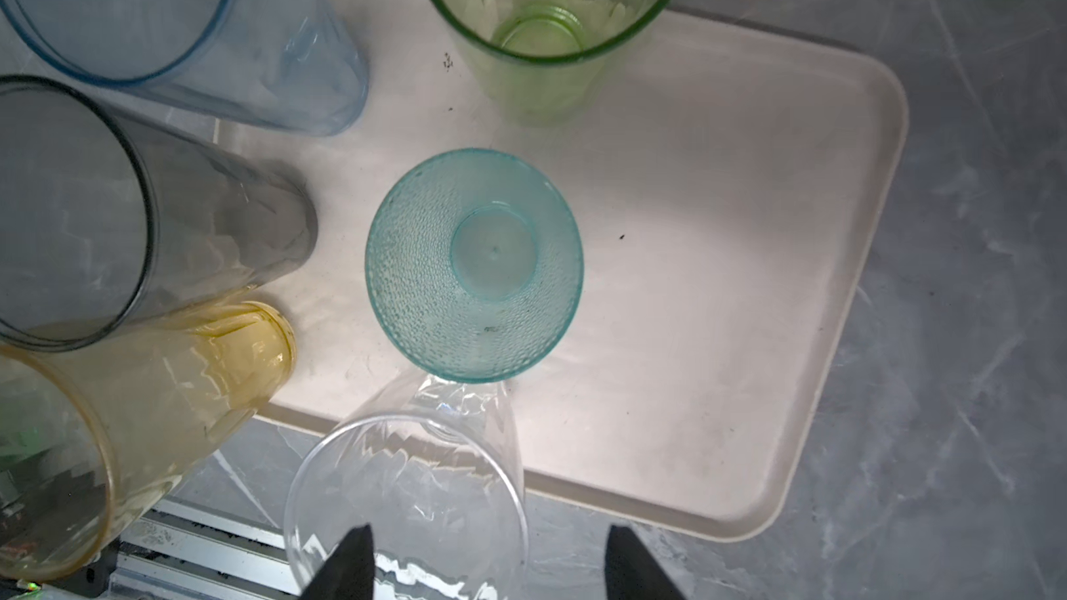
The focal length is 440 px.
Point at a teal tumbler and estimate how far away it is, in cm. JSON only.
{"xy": [472, 249], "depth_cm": 16.2}
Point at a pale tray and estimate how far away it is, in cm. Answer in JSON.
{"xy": [722, 170], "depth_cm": 25.6}
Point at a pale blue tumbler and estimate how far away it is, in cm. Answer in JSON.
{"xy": [231, 14], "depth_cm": 13.1}
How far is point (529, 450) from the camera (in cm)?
28.6
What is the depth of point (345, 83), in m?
0.23
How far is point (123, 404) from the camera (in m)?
0.16
